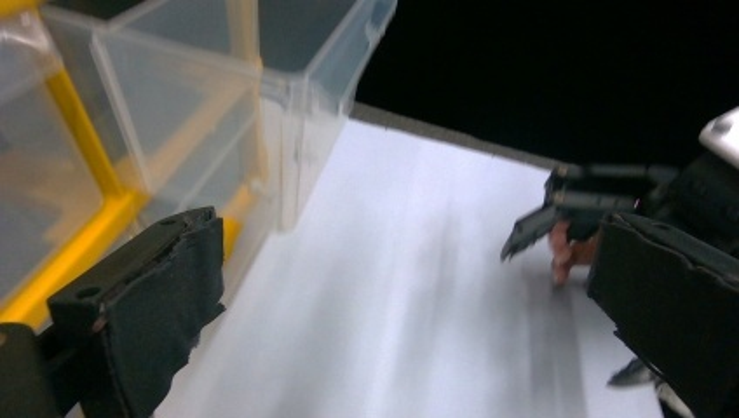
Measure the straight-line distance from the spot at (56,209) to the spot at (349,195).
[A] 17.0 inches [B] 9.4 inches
B
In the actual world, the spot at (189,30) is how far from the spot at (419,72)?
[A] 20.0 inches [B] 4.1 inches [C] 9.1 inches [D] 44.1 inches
D
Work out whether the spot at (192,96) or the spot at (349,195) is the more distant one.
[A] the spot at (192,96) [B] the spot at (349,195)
B
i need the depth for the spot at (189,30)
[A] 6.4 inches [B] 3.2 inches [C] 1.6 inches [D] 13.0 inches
A
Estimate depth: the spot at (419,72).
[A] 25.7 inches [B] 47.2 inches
B
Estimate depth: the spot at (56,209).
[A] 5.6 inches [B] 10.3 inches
A
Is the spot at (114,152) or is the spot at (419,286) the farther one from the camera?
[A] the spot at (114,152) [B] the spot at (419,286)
B
